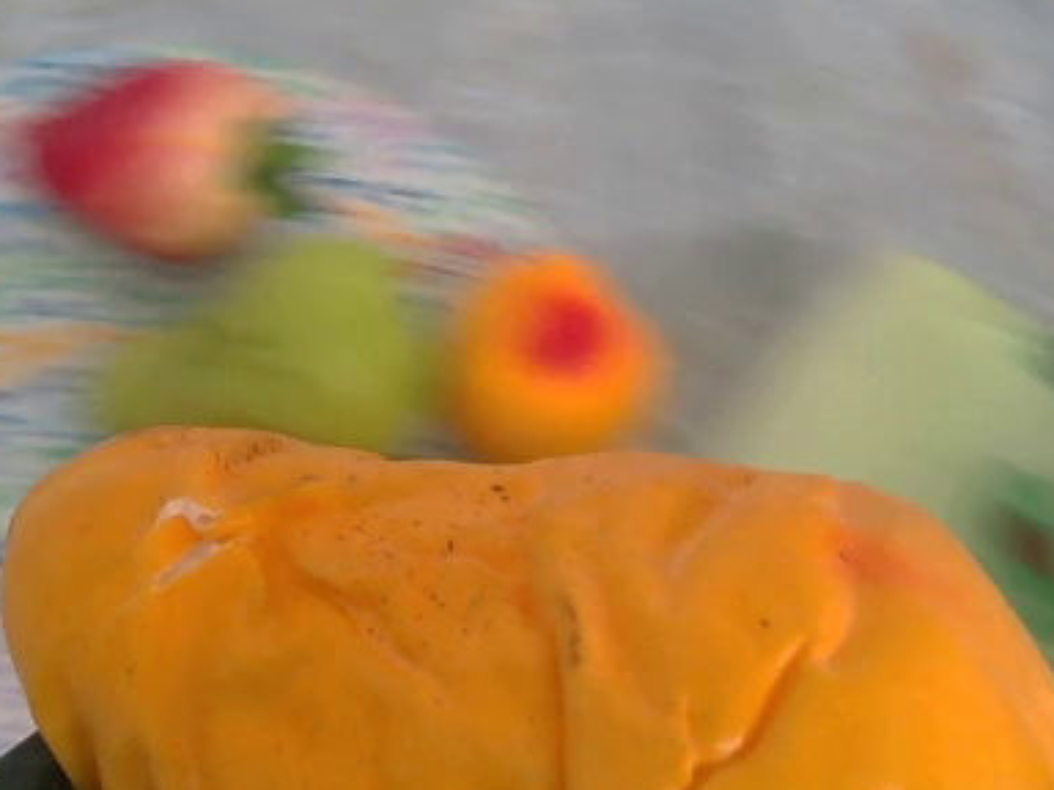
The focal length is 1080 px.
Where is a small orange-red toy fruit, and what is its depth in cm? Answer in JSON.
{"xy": [550, 352], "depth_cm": 29.1}
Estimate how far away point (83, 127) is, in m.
0.304
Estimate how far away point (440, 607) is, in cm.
6.6
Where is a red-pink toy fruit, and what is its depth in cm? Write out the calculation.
Location: (166, 157)
Edges: (124, 244), (171, 61)
Size in the image = sqrt((171 - 124)^2 + (244 - 61)^2) = 189 px
Physical size: about 5.5 cm
Depth = focal length * physical size / size in the image = 1080 * 5.5 / 189 = 31.4 cm
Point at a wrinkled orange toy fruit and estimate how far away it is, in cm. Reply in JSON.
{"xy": [555, 728], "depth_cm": 5.9}
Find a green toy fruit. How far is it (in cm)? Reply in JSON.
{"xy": [295, 344], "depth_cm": 26.3}
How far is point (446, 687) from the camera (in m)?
0.062
